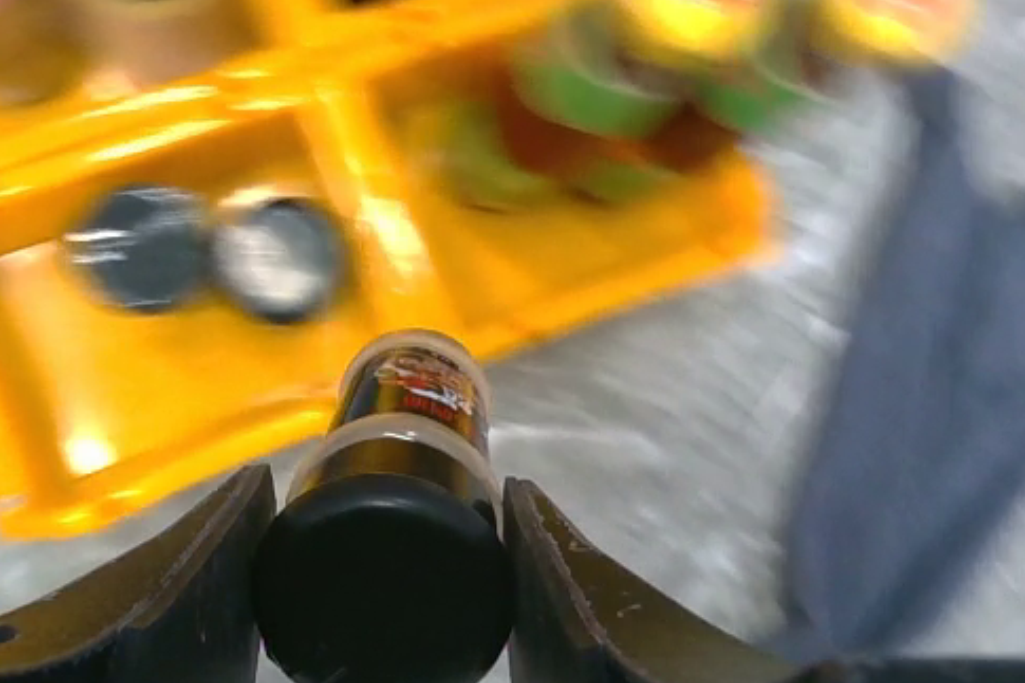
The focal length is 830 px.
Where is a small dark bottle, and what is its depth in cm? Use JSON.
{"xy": [383, 578], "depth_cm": 12.1}
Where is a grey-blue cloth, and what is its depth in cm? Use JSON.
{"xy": [933, 430], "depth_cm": 41.8}
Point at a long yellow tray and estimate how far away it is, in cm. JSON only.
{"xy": [87, 411], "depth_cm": 35.2}
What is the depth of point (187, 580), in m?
0.094
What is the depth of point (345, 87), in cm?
28.9
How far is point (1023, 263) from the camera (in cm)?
42.0
